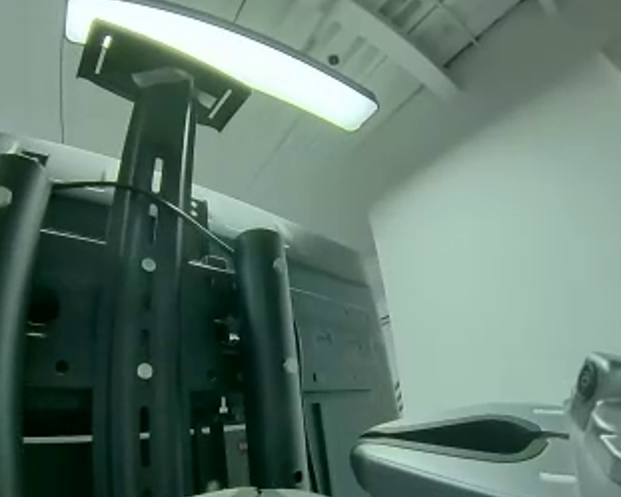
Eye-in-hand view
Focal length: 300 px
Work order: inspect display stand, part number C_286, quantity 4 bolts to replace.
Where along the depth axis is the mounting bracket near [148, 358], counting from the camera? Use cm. Approximately 19 centimeters.
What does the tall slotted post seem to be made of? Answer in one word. Metal
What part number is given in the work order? C_286
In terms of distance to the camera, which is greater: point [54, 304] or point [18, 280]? It would be point [54, 304].
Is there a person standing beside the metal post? No, there is no person in view.
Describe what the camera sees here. The camera looks up at a dark metal stand with a slotted upright post, a flat plate at its top and thick black tubes on either side. A bright, long light hangs near the ceiling above it. On the right are a plain pale wall and part of a smooth grey object at the lower edge.
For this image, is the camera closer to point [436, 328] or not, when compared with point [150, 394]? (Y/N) N
